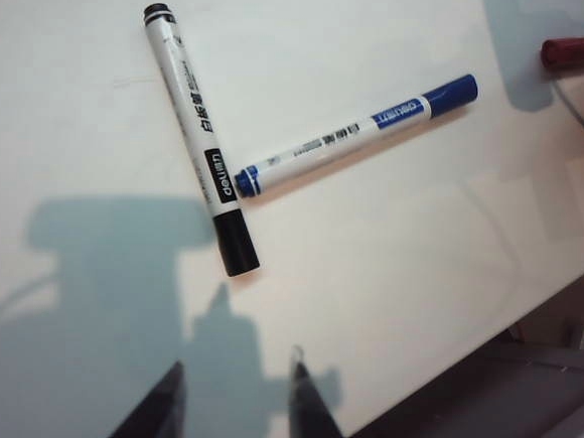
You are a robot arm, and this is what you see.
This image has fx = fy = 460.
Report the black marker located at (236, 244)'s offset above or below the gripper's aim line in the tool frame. 4.8 cm down
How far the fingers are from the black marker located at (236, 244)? 12.8 cm
